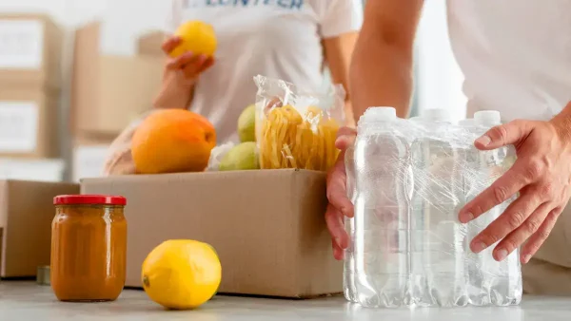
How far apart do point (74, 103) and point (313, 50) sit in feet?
4.83

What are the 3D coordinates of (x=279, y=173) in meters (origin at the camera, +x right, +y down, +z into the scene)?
(-0.01, 0.02, 0.95)

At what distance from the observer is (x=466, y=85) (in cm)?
127

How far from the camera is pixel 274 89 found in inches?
41.7

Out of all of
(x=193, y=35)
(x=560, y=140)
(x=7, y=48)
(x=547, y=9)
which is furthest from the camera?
(x=7, y=48)

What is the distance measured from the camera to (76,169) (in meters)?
2.82

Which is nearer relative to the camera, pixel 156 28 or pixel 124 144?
pixel 124 144

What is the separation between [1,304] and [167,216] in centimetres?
27

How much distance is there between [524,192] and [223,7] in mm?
1056

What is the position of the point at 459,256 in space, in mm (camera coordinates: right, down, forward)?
(223, 124, 880)

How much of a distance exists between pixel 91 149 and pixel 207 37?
1.35 meters

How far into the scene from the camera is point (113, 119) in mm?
2859

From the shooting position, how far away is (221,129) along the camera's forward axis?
5.68 feet

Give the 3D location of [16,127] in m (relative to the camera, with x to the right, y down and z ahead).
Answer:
(-1.08, -0.13, 2.76)

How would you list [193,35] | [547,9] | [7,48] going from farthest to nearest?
1. [7,48]
2. [193,35]
3. [547,9]

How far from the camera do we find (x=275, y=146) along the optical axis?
3.27 ft

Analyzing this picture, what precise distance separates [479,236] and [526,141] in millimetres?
135

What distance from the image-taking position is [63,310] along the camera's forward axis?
822mm

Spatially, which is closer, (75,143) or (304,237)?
(304,237)

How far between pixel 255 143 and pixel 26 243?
539mm

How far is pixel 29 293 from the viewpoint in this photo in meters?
1.02

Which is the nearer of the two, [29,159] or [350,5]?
[350,5]

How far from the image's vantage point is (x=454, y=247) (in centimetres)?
88
